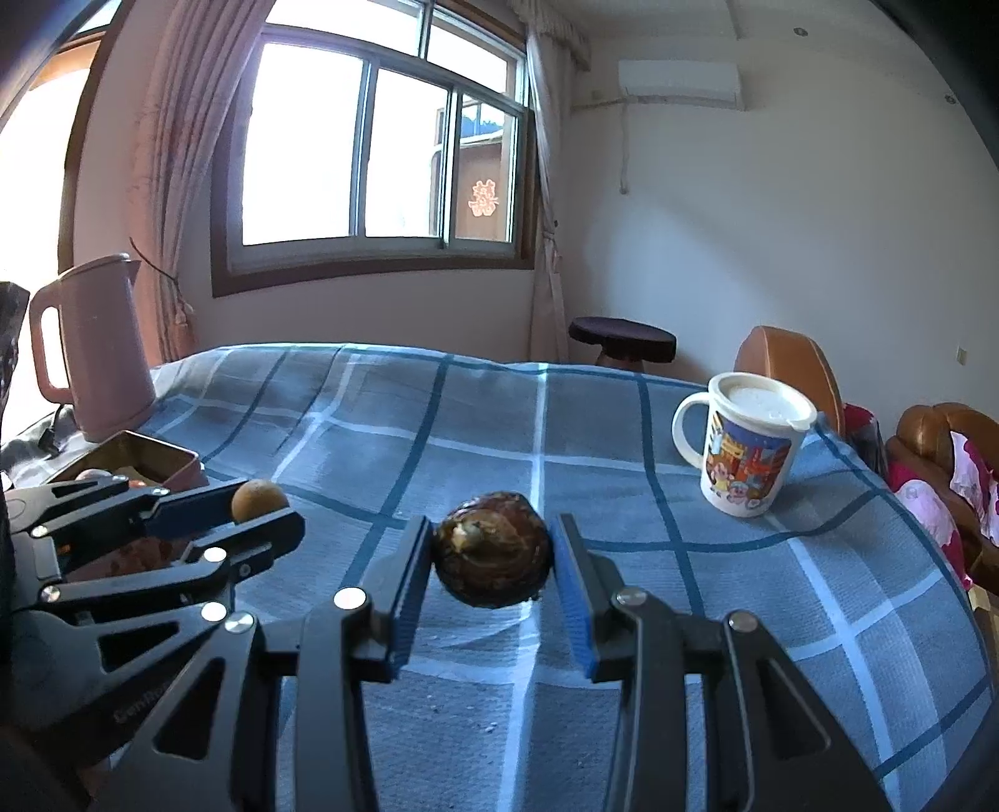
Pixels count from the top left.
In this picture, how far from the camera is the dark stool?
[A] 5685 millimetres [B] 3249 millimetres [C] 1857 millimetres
C
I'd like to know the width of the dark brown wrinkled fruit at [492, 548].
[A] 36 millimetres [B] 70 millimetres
A
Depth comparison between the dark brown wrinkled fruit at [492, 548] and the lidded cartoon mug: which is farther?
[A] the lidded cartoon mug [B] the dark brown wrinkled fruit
A
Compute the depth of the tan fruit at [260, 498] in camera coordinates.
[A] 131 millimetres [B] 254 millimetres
A
